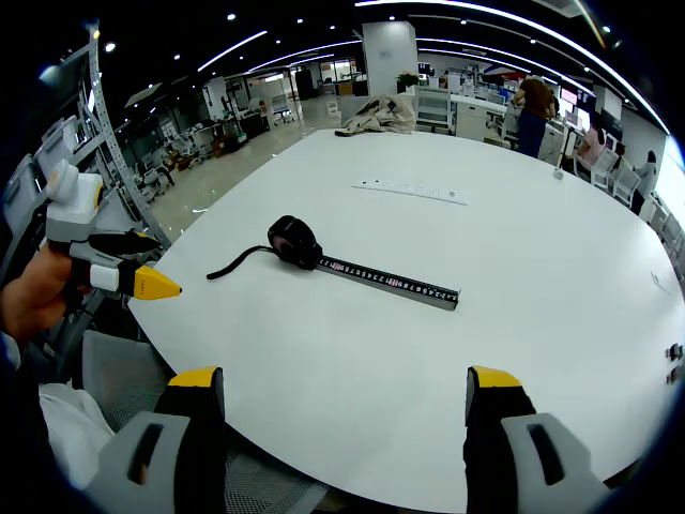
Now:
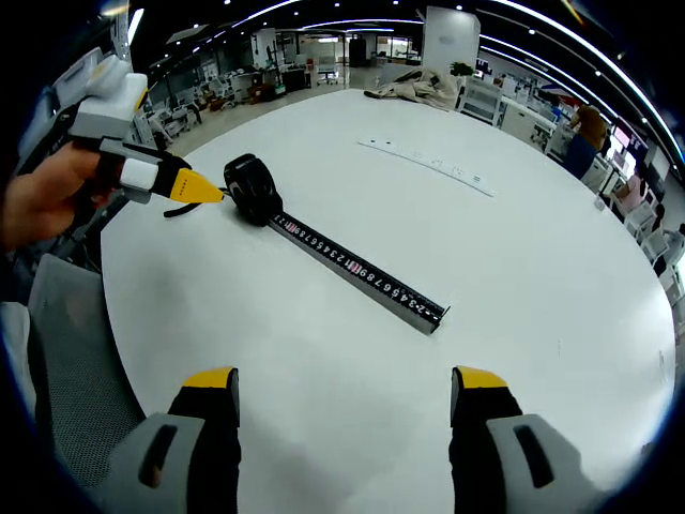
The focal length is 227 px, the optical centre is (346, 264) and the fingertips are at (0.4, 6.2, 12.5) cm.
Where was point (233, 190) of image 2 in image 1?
[281, 246]
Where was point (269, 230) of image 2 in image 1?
[318, 272]
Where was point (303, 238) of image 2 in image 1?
[349, 272]
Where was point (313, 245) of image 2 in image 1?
[358, 275]
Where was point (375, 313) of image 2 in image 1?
[408, 308]
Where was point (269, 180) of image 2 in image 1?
[311, 235]
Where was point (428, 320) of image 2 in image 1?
[450, 301]
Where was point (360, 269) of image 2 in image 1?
[397, 282]
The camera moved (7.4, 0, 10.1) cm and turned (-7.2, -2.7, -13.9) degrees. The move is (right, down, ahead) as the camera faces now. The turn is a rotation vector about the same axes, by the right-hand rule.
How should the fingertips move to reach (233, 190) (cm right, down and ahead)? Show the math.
Same point in image 1: (281, 246)
Lens distortion: too large to triangulate
Depth by eye ≈ 27.1 cm
Right of the camera ≈ -15.4 cm
Down from the camera ≈ -10.2 cm
Offset = (right, down, depth) - fingertips = (-15.4, -10.2, 27.1) - (0.4, 6.2, 12.5) = (-15.8, -16.4, 14.6) cm
If I closed now, would that point be between the fingertips? no
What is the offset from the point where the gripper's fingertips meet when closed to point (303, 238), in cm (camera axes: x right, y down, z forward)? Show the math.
Same point in image 1: (349, 272)
Lens distortion: small
With the camera's turn undone = (349, 272) rotated by (7.2, 2.7, 13.9) degrees = (361, 245)
Parallax in x = 361 - 303 = 58 px
Pixels from centre = 361 - 346 = 15 px
Depth = (focal length · move right - pixels from centre · move ahead) / parallax = (227 · 7.4 - 15 · 10.1) / 58 = (1679.8 - 151.5) / 58 = 1528.3 / 58 = 26.3 cm
Right of the camera = (x - centre x) · depth / focal length = (303 - 346) · 26.3 / 227 = -5.0 cm
Down from the camera = (y - centre y) · depth / focal length = (238 - 264) · 26.3 / 227 = -3.0 cm
Offset = (right, down, depth) - fingertips = (-5.0, -3.0, 26.3) - (0.4, 6.2, 12.5) = (-5.4, -9.2, 13.8) cm
If I closed now, would that point be between the fingertips? no
